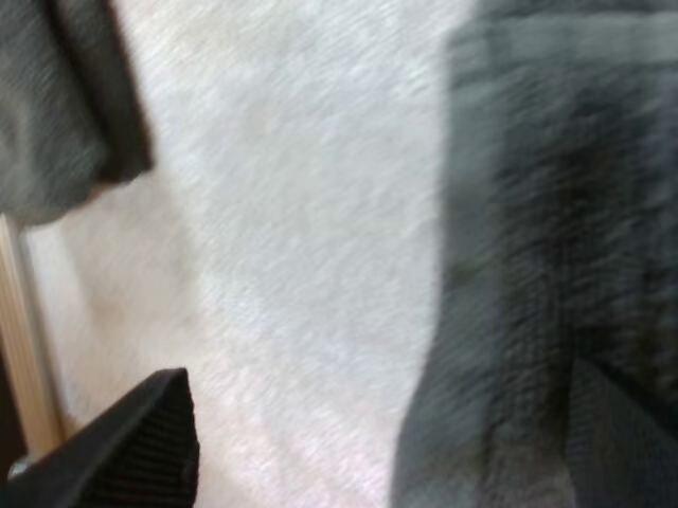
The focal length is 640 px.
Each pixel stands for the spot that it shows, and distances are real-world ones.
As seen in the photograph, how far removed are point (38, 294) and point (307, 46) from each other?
0.325 meters

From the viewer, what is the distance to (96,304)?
0.371 m

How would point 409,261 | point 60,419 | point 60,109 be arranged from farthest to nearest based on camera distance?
1. point 60,419
2. point 60,109
3. point 409,261

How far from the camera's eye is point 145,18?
0.814 feet

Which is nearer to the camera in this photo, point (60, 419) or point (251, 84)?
point (251, 84)

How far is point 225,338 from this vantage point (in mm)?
278

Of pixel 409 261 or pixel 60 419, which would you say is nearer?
pixel 409 261

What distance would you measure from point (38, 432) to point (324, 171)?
0.402 meters

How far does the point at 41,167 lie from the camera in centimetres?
25.9

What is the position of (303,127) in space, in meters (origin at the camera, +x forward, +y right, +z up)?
(0.206, -0.014, 0.043)

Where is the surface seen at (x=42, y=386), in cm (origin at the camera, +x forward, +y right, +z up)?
(46.7, -21.8, -8.9)

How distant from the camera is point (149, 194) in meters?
0.287

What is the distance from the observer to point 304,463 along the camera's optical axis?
0.856 ft

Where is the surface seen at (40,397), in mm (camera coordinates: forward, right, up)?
(474, -223, -98)

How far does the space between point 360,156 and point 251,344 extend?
106mm

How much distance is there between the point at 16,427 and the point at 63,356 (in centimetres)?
13.0

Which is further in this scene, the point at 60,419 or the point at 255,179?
the point at 60,419

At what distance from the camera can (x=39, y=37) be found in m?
0.250

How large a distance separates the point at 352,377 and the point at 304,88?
0.322 feet

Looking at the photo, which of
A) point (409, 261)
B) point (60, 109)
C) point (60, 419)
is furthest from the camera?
point (60, 419)

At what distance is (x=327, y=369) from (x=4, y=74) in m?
0.168

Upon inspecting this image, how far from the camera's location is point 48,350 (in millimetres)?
459

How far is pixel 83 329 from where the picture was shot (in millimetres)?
398
